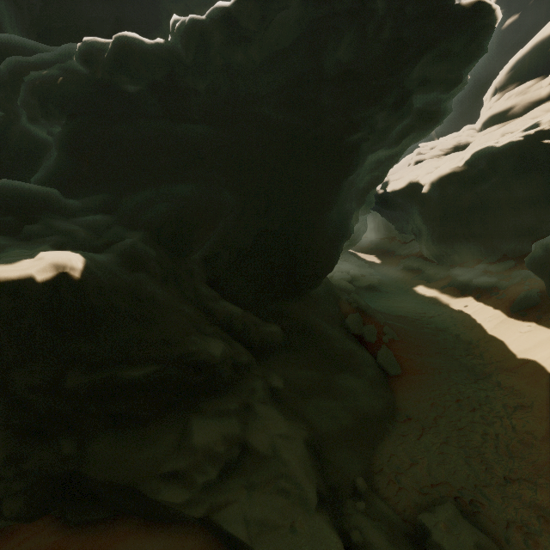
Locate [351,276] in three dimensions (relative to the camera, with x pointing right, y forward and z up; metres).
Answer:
(6.74, 24.11, -0.11)

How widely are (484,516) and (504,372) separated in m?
7.80

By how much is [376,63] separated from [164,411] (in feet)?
50.3

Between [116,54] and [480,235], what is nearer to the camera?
[116,54]

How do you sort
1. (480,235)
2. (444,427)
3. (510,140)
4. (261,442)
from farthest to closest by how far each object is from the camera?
(480,235)
(510,140)
(444,427)
(261,442)

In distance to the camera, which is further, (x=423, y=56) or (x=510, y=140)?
(x=510, y=140)

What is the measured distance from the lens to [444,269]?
27.3 m

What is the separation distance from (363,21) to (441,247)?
22427mm

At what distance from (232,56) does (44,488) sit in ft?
58.8

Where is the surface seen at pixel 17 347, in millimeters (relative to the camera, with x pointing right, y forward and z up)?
(-5261, 5621, -1484)

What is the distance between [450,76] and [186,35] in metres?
12.6

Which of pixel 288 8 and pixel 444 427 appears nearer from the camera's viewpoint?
pixel 444 427

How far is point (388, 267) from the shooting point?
1364 inches

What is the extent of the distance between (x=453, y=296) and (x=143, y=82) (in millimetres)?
25186

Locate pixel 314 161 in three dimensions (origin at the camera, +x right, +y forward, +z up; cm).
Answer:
(177, 1241, 510)

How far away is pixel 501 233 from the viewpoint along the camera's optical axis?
915 inches

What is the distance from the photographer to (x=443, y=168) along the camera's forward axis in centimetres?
2194

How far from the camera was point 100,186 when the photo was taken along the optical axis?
454 inches

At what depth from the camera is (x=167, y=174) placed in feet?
39.1

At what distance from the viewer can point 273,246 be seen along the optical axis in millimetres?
12461

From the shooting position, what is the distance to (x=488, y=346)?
14641 mm

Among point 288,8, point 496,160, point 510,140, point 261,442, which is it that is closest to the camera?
point 261,442

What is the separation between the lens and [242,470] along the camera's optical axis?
7.08 metres
